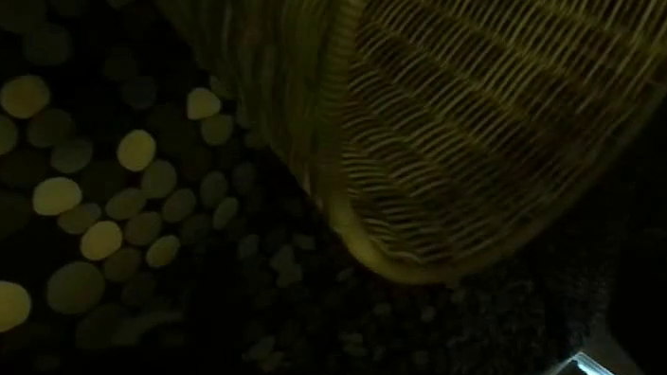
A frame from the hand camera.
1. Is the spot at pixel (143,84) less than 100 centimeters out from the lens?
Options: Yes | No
Yes
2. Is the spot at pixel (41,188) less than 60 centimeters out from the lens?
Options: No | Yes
Yes
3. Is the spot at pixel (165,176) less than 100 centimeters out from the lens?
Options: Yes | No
Yes
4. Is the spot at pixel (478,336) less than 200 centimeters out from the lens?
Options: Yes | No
Yes
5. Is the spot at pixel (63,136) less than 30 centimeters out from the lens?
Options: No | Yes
No
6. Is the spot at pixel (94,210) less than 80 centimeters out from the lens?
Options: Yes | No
Yes
